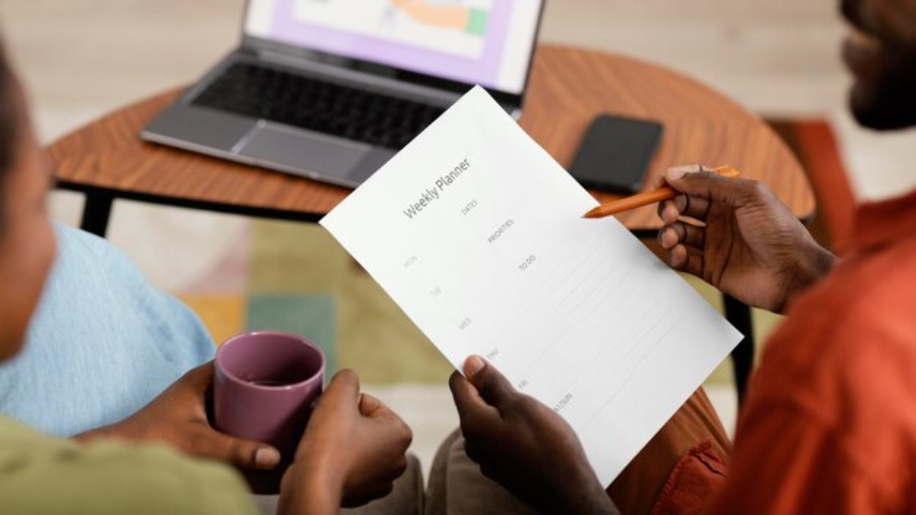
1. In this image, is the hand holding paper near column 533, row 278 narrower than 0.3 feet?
No
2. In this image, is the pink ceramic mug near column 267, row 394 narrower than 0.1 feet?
No
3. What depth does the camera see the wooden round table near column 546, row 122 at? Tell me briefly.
The wooden round table near column 546, row 122 sits about 5.8 feet away.
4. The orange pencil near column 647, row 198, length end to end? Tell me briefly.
Probably 0.4 feet.
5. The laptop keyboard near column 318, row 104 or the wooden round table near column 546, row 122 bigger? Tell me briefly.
The wooden round table, I'd say.
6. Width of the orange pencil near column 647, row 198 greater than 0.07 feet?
No
